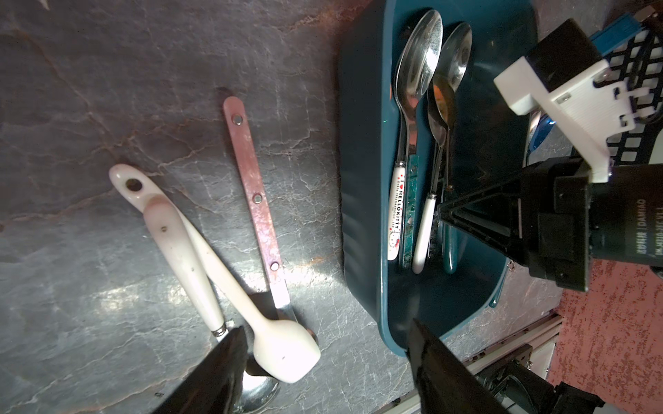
Alignment to the white ceramic spoon at 286,351, two components please: lateral and vertical. -> left by 29 millimeters, then down by 69 millimeters
How far apart are the jaw tips and the plain white handle at 429,206? -> 175 millimeters
What's the approach-axis offset to the white ceramic spoon at 286,351 from the fingertips? -> 39 millimeters
